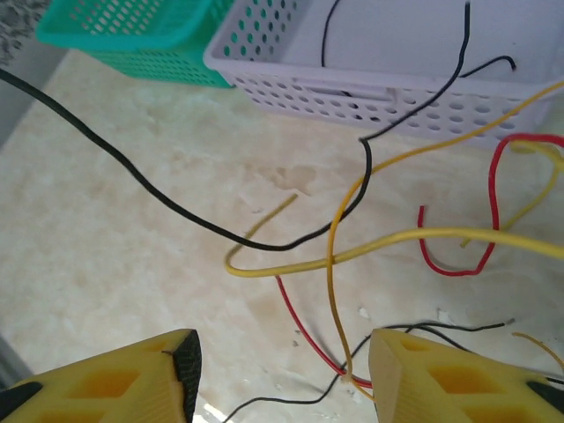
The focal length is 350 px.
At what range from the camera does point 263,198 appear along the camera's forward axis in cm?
31.4

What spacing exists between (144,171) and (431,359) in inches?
14.91

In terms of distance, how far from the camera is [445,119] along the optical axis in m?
0.23

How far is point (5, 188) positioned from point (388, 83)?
21.59 inches

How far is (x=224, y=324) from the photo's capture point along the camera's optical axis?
0.28m

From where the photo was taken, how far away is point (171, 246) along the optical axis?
33.6cm

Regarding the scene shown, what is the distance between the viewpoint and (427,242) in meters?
0.24

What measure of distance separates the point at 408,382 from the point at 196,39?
29.6 centimetres

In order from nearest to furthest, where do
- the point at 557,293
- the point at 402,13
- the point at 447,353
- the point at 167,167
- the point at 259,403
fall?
the point at 447,353 < the point at 557,293 < the point at 259,403 < the point at 402,13 < the point at 167,167

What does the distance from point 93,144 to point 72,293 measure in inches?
7.77

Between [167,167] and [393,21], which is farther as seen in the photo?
[167,167]

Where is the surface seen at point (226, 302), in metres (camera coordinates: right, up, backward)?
(-0.047, -0.073, -0.290)

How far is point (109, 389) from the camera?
0.07 m

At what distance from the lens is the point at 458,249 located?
236mm

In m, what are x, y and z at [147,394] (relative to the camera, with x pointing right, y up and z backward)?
(-0.025, -0.033, -0.063)

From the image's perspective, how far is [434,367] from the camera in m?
0.07

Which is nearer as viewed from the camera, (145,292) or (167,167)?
(145,292)
